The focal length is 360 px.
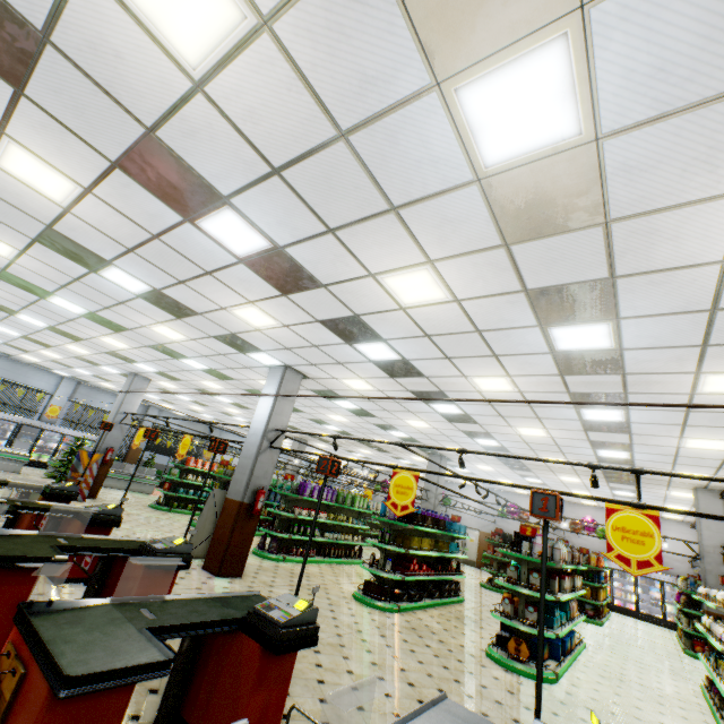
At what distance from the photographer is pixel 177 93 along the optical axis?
312cm

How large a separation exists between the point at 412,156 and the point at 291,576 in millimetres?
10015

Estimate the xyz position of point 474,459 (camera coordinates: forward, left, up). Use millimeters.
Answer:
(16016, -4980, -4329)

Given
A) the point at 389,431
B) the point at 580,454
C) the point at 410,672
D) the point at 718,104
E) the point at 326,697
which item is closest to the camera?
the point at 718,104

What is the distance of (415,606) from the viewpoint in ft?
30.1

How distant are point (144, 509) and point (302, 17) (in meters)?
16.6

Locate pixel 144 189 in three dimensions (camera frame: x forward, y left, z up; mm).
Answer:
(4363, 2625, 2079)

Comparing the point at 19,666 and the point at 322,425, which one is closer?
the point at 19,666

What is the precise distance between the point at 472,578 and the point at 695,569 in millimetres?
10997

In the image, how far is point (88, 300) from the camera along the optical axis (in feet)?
27.4

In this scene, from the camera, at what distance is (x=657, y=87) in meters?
2.33

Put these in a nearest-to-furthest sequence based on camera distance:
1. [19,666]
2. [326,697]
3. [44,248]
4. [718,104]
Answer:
[19,666], [718,104], [326,697], [44,248]

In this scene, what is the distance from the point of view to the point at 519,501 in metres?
23.4

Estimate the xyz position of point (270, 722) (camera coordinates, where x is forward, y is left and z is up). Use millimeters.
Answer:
(3047, 766, -3033)

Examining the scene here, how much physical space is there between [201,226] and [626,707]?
10.2 m

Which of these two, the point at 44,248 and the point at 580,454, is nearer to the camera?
the point at 44,248

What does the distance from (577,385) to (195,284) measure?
714 cm

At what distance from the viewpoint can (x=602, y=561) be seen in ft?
49.3

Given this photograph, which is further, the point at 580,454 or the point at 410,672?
the point at 580,454

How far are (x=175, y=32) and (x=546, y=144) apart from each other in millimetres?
2908

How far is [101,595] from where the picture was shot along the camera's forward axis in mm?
4590

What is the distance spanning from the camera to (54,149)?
4086mm

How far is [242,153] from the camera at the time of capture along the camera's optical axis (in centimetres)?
354
